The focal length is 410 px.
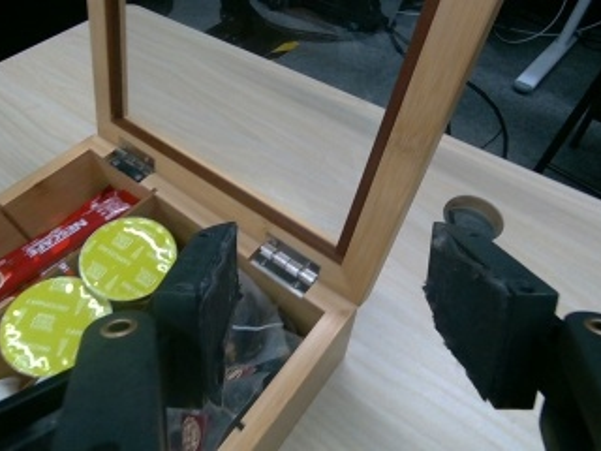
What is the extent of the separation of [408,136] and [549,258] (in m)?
0.228

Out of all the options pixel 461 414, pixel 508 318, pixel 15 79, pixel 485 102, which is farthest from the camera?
pixel 485 102

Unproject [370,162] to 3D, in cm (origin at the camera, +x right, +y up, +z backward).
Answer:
(3.2, 2.8, -18.3)

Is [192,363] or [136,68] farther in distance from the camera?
[136,68]

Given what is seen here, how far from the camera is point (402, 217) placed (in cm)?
19.0

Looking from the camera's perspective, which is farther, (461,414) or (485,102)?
(485,102)

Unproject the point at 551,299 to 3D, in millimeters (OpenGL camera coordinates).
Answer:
(42, -12, -68)

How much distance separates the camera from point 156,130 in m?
0.268

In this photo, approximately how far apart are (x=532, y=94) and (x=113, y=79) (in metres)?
1.609

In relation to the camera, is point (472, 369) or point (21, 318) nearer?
point (472, 369)

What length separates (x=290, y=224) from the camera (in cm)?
23.0

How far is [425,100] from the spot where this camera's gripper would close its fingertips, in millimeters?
81

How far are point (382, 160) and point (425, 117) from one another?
27 millimetres

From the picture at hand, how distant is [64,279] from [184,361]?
191 mm

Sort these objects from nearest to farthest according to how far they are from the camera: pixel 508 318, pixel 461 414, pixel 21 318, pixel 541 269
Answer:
1. pixel 508 318
2. pixel 21 318
3. pixel 461 414
4. pixel 541 269

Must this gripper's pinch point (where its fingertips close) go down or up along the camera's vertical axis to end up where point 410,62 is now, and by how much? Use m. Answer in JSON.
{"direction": "up", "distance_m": 0.069}

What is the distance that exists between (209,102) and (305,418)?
199 mm

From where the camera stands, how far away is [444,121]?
6.26 inches

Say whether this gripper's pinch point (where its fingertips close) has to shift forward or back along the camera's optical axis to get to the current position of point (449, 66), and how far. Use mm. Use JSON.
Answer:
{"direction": "forward", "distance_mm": 35}

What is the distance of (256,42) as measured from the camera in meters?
0.201

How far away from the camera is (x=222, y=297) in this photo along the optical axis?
0.083 metres

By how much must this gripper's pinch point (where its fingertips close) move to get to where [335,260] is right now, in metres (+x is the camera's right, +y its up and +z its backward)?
(0.010, -0.012, -0.104)

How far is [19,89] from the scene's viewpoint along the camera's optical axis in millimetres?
451

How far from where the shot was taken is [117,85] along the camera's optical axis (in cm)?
27.0

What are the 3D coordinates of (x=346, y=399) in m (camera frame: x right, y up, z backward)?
(0.029, -0.110, -0.259)

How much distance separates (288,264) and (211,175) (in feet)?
0.244

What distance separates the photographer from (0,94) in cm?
44.5
